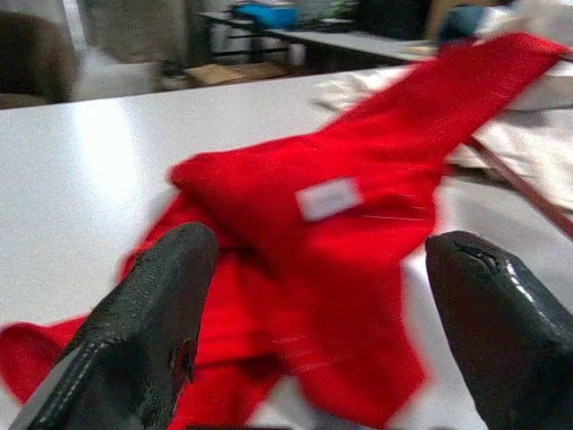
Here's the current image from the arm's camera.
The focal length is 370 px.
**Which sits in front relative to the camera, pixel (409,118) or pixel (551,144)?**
pixel (409,118)

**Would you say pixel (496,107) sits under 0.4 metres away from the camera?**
Yes

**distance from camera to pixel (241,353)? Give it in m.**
0.177

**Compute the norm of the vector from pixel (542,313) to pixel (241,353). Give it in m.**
0.142

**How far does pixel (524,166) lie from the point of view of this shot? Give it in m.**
0.374

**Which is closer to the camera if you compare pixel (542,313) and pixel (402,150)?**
pixel (542,313)

